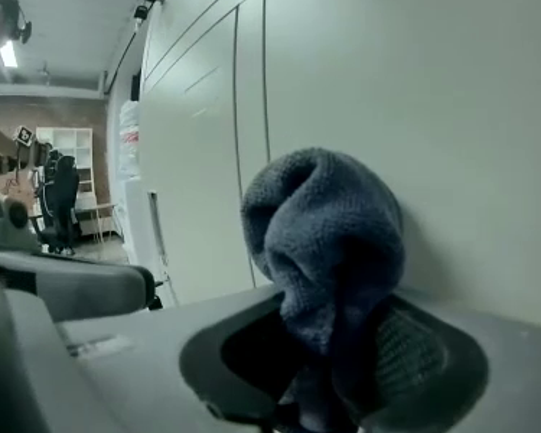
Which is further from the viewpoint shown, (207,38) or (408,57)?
(207,38)

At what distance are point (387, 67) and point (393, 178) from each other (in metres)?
0.052

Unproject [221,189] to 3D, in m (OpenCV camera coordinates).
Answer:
(-0.040, -0.021, 0.183)

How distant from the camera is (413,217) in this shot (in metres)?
0.081

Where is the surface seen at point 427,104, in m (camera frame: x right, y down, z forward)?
(0.062, -0.044, 0.064)

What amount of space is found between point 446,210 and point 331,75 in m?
0.086

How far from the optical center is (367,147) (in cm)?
8.9

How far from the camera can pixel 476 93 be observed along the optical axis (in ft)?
0.159

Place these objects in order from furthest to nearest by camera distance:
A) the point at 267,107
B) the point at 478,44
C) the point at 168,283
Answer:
the point at 168,283
the point at 267,107
the point at 478,44

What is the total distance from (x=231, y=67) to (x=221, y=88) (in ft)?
0.064

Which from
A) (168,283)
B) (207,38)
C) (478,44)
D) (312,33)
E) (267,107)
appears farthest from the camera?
(168,283)

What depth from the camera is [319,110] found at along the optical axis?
0.335 feet

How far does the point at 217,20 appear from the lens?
0.156m

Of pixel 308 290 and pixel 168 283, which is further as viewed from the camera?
pixel 168 283

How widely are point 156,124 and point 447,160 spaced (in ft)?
1.065

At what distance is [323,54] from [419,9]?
5.3cm

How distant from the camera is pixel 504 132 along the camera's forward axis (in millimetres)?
45

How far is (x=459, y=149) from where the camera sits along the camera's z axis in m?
0.060

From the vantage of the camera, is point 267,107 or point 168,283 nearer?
point 267,107

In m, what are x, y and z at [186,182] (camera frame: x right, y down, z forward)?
(-0.086, -0.032, 0.228)

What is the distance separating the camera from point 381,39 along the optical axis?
2.71 inches

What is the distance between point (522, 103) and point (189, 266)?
0.310 metres

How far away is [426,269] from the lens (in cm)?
8.2
